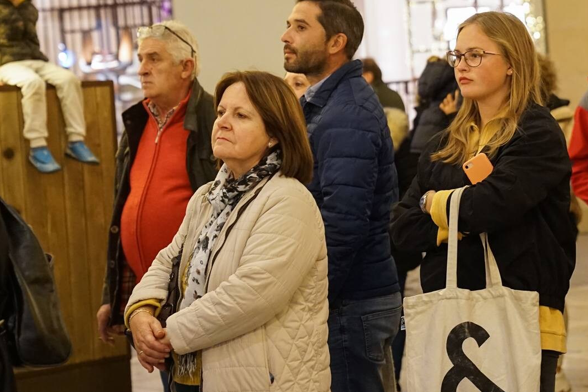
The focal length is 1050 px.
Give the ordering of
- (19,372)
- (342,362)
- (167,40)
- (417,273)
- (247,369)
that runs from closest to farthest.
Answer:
1. (247,369)
2. (342,362)
3. (167,40)
4. (19,372)
5. (417,273)

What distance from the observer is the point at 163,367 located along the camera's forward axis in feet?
9.16

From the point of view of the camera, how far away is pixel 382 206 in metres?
3.58

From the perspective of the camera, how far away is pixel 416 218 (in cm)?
308

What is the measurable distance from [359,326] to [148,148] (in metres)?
1.21

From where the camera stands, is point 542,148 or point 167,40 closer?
point 542,148

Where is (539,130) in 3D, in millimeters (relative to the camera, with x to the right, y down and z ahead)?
(699, -187, 3001)

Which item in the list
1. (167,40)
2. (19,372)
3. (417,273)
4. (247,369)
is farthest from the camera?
(417,273)

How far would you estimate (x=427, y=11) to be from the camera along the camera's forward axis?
13.6 m

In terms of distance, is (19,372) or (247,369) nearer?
(247,369)

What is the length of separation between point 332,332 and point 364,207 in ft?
1.47

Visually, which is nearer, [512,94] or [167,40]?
[512,94]

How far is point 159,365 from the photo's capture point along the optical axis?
2.77 metres

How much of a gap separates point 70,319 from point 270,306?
2946mm

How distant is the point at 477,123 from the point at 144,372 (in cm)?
478

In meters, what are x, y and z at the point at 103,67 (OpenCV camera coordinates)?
(-2.60, -1.76, 14.33)

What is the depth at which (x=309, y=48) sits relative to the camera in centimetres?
366

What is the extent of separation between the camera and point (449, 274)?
289 cm

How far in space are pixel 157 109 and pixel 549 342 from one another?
6.44ft

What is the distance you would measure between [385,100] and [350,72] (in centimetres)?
312

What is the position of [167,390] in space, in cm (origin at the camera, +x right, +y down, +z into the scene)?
(-48, 73, 397)

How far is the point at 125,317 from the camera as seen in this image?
2.91 meters

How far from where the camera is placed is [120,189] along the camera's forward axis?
4.17 m
